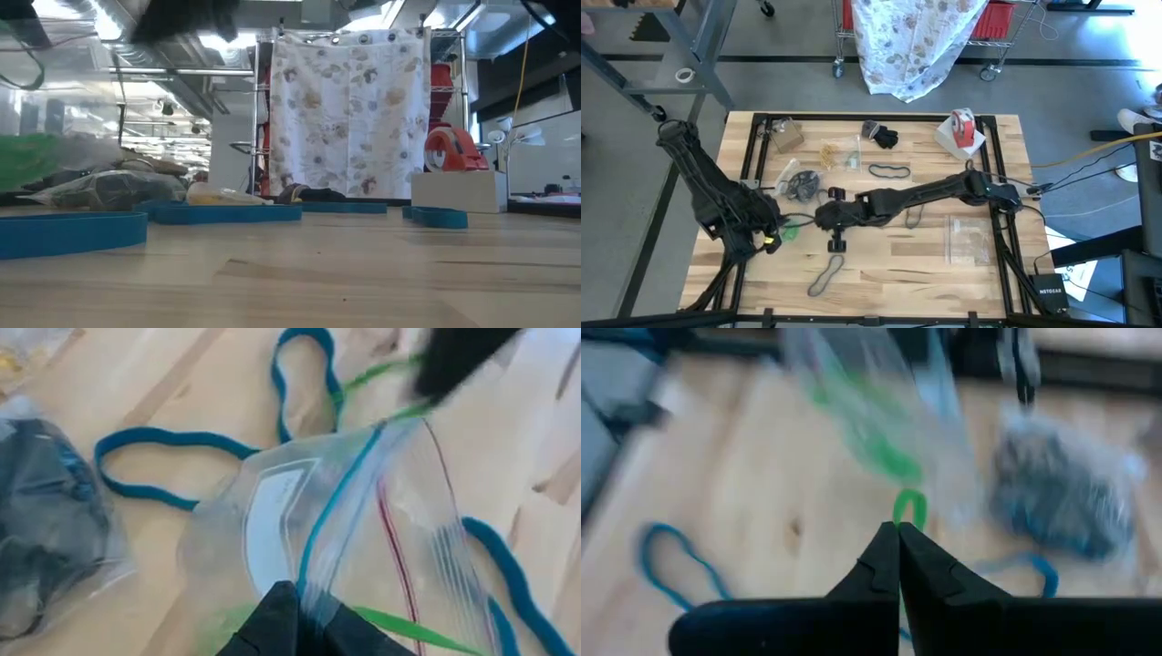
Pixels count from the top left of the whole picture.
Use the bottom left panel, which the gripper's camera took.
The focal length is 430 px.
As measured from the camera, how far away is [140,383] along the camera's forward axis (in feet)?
1.06

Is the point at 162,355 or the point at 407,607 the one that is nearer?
the point at 407,607

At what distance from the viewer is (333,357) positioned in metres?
0.37

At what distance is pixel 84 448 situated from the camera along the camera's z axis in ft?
0.96

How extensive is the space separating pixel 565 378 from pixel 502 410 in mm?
76

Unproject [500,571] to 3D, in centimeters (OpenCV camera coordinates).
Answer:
(14.2, 5.5, 30.9)

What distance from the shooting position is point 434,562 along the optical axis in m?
0.30

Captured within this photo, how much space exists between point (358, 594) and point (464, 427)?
0.17 m

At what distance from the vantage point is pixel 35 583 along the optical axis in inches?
8.40

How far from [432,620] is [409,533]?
0.06 m

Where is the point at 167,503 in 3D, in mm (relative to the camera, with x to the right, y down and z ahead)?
(-83, 7, 285)

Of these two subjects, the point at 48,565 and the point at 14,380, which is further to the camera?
the point at 14,380

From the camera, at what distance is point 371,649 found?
2.66 inches

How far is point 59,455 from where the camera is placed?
0.24 meters

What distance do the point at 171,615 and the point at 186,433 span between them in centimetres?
12.8

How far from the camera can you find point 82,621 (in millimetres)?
244

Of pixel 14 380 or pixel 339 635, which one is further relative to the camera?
pixel 14 380
